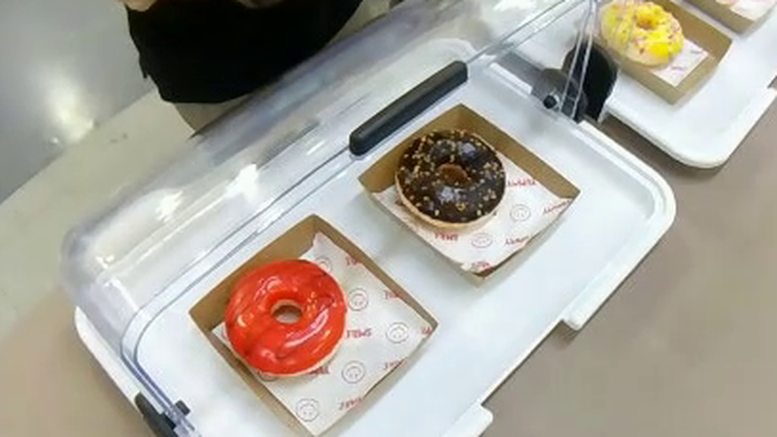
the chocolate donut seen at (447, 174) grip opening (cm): 9.2
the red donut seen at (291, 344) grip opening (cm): 8.8
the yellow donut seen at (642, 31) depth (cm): 68.6
